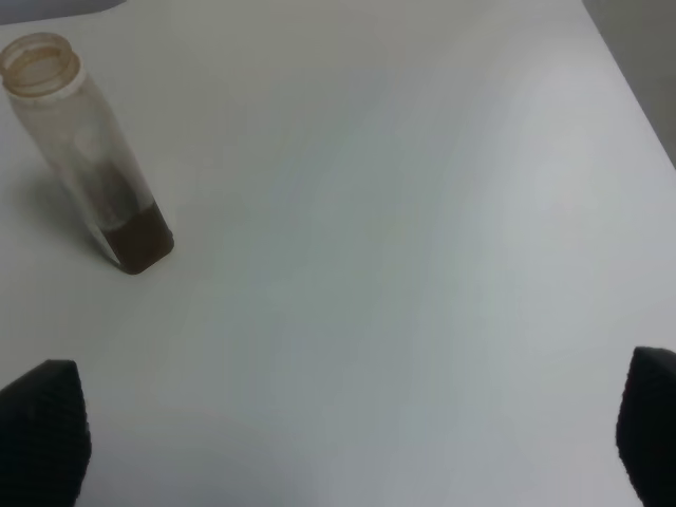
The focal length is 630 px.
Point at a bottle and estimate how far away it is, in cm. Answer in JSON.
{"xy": [64, 111], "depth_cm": 30.9}
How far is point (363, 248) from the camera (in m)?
0.417
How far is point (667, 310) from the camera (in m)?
0.377
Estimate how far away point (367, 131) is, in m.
0.487
